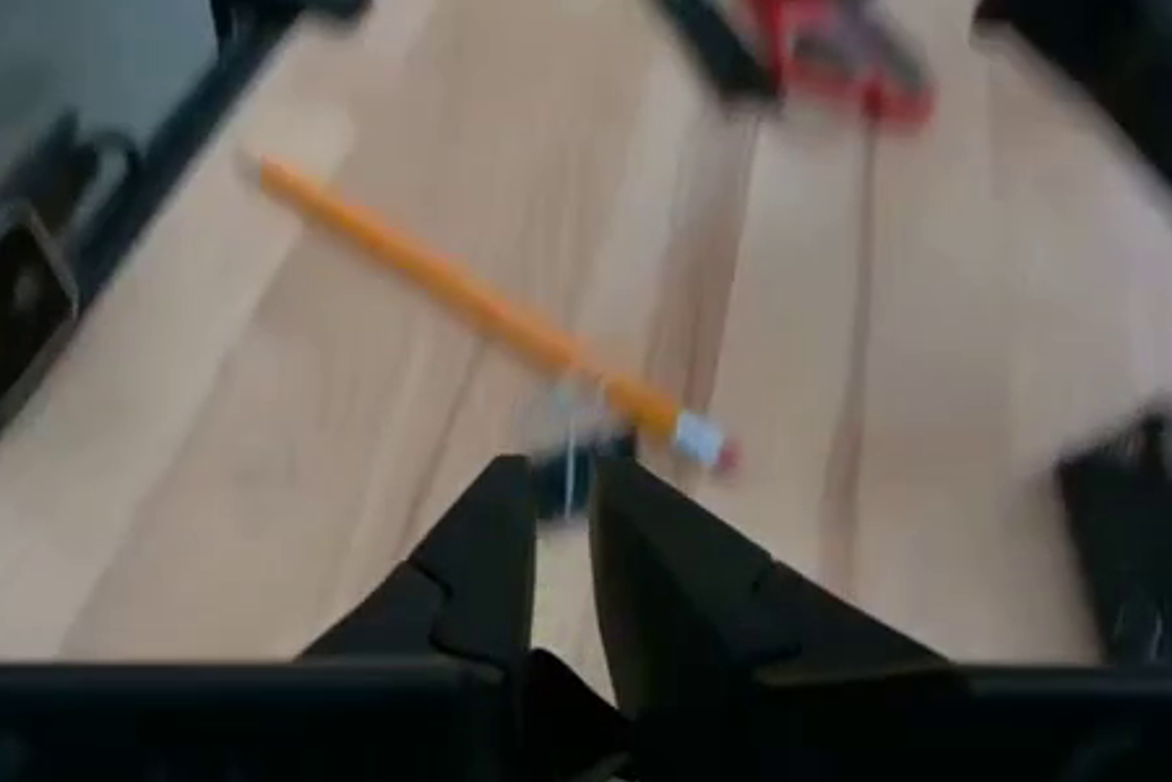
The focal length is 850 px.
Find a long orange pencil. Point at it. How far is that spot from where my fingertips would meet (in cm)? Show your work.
Where the fingertips would meet: pixel (554, 485), depth: about 10.9 cm
Long orange pencil: pixel (506, 319), depth: about 25.5 cm
Forward = object depth - fingertip depth = 25.5 - 10.9 = 14.6 cm
Right of the fingertips: about 0.0 cm
Down from the fingertips: about -2.5 cm
Distance = sqrt(forward^2 + right^2 + down^2) = sqrt(14.6^2 + 0.0^2 + (-2.5)^2) = 14.8 cm
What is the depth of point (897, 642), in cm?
6.0
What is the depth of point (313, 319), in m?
0.252
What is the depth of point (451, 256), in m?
0.271
